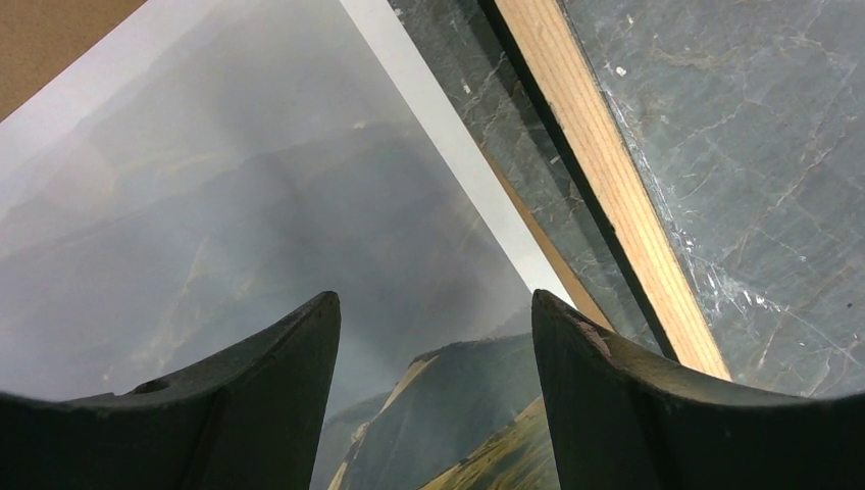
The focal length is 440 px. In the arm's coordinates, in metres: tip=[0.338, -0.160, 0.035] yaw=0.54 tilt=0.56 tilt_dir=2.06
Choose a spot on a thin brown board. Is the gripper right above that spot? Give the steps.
Thin brown board: at (536, 20)
Where the gripper would land: (431, 275)
Gap right in the image ≈ 0.031 m
Gap up in the image ≈ 0.086 m
Image right, in the arm's axes = (cos(yaw), sin(yaw)) = (cos(0.54), sin(0.54)) = (0.858, 0.514)
Image up, in the arm's axes = (-sin(yaw), cos(yaw)) = (-0.514, 0.858)
Move = gap right × image right + gap up × image up = 0.031 × (0.858, 0.514) + 0.086 × (-0.514, 0.858) = (-0.018, 0.090) m
Goal = tip + move = (0.338, -0.160) + (-0.018, 0.090) = (0.320, -0.070) m
Distance to move = √((-0.018)² + 0.090²) = 0.092 m
Lined up (within 0.02 m)? 0.092 ≥ 0.02, so no
